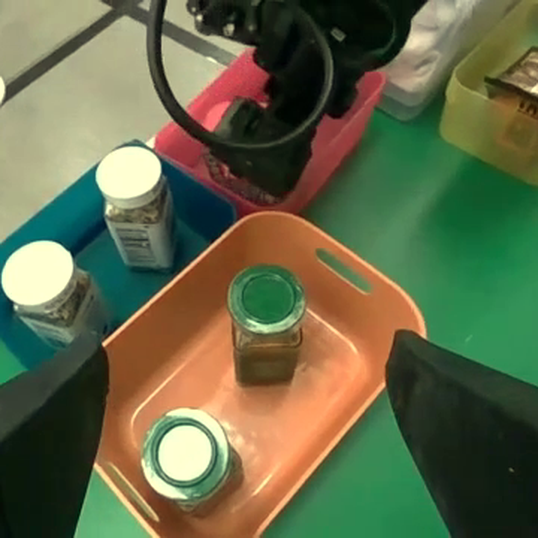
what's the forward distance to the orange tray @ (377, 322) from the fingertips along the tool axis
roughly 21.0 centimeters
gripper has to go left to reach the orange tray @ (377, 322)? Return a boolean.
false
